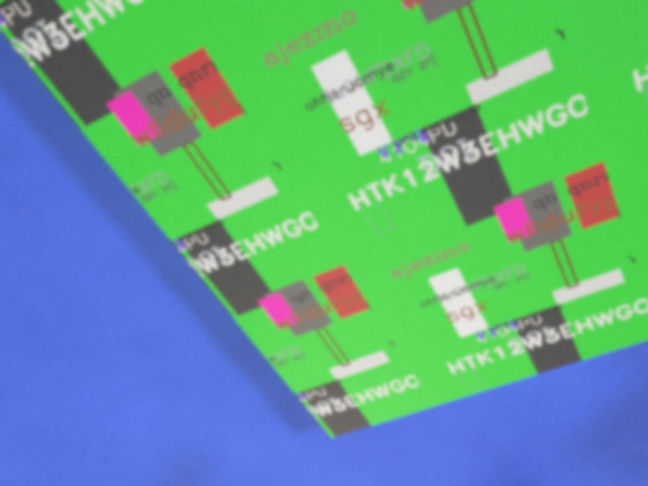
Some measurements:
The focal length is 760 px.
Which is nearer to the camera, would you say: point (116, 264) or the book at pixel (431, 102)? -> The book at pixel (431, 102)
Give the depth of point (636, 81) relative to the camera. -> Roughly 188 millimetres
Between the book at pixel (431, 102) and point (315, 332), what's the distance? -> Roughly 83 millimetres
